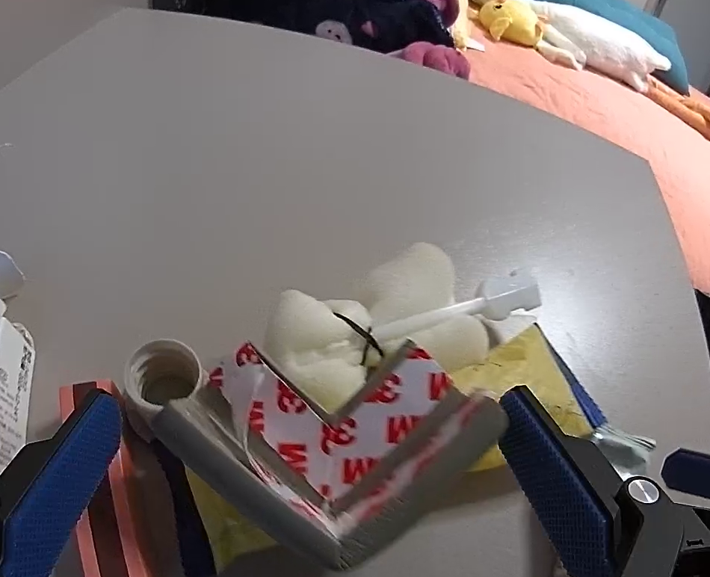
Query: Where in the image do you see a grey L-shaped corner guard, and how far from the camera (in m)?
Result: (x=332, y=472), 0.107 m
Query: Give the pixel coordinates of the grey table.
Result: (x=235, y=158)
